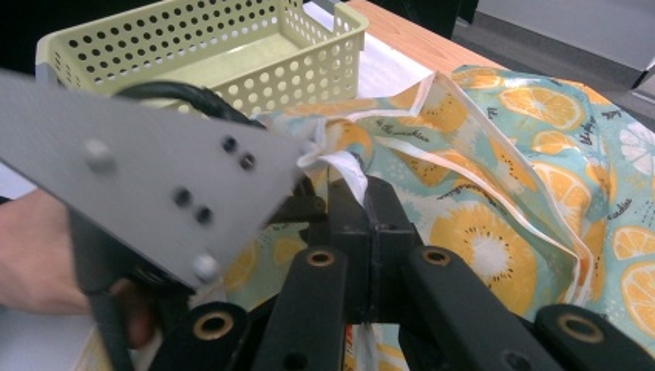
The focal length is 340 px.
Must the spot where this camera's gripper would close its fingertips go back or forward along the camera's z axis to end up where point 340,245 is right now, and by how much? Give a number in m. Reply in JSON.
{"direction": "back", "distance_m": 0.031}

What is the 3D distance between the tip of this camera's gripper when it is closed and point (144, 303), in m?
0.086

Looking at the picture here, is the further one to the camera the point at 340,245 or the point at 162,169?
the point at 162,169

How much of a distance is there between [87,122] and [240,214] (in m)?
0.054

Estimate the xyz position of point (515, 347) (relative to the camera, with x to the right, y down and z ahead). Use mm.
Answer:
(27, 23, 48)

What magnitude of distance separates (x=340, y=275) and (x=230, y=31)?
462 mm

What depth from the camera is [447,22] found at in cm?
141.5

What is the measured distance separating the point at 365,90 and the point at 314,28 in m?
0.100

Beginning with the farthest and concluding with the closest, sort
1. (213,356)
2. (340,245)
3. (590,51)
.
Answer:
(590,51) → (340,245) → (213,356)

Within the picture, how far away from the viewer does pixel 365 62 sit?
435 mm

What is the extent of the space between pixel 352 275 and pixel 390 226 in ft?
0.049

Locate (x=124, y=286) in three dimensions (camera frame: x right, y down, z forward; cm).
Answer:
(-7.3, 3.7, 12.1)

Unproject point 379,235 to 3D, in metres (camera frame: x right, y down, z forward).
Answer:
(0.012, 0.012, 0.080)

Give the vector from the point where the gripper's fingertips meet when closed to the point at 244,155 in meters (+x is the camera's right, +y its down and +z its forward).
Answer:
(-0.038, -0.017, 0.009)

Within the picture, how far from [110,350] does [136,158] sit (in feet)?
0.222

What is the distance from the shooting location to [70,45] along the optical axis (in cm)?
37.2

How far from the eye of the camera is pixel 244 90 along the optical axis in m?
0.297

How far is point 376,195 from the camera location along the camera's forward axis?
0.343ft

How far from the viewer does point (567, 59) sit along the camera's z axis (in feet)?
4.673

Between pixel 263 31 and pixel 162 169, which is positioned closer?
pixel 162 169

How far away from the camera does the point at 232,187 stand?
119mm

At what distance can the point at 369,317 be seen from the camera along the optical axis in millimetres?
82

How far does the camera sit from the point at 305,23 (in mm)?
423

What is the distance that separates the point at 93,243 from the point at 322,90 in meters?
0.270

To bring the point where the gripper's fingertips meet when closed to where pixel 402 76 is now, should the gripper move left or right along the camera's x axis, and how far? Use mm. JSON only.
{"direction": "right", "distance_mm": 84}

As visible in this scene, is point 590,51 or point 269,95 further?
point 590,51

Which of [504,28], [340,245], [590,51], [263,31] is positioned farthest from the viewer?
[504,28]
